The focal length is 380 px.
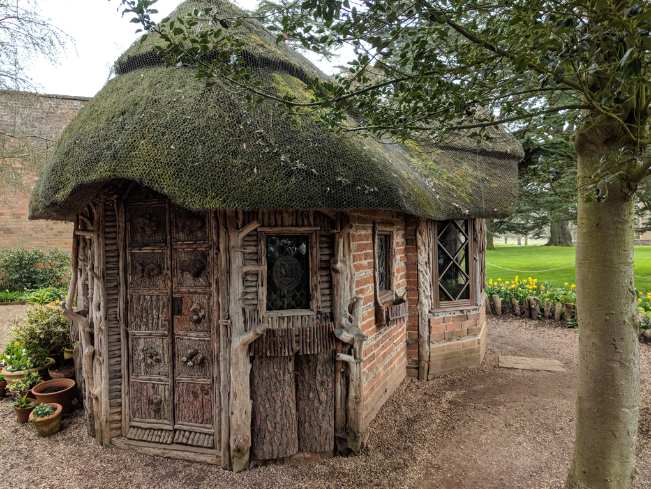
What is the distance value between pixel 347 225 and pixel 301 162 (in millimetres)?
869

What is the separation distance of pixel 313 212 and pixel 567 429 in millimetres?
3944

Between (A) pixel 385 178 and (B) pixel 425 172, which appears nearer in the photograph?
(A) pixel 385 178

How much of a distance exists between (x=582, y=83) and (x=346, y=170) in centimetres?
201

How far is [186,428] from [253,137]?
3.18m

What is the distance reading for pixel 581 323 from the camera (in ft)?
9.45

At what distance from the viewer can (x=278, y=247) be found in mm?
4031

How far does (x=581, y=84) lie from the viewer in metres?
2.05

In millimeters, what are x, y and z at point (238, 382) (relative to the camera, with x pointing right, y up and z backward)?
(-884, -1399, -3822)

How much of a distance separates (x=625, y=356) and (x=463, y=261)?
4.23 m

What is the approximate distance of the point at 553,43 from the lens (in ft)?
5.50

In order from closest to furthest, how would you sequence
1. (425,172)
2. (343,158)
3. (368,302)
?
(343,158)
(368,302)
(425,172)

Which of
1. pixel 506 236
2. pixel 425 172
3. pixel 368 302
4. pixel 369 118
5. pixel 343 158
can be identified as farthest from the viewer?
pixel 506 236

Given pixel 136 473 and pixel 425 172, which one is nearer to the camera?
pixel 136 473

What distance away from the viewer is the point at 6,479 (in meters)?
3.76

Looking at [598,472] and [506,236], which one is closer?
[598,472]

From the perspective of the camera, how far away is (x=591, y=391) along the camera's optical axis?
111 inches

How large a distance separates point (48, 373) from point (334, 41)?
6.27 metres

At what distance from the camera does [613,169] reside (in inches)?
97.3

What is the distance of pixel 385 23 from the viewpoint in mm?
2170

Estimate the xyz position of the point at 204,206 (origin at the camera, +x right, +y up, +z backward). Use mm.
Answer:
(-1052, 327, -3275)

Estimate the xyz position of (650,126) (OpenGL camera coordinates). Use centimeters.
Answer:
(239, 87, -277)

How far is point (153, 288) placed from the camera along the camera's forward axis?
13.8 feet
